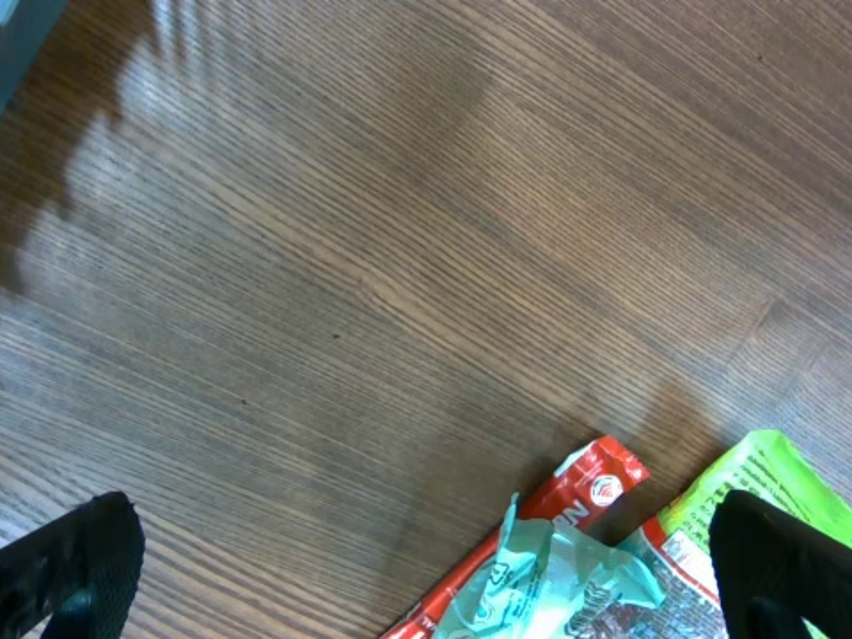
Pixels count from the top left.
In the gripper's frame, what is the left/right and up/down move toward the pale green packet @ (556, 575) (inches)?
In gripper coordinates, pointing the fingers straight at the pale green packet @ (556, 575) calls for a shift of 1.9 inches right and 4.3 inches down.
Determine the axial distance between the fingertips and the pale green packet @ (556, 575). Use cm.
8.1 centimeters.
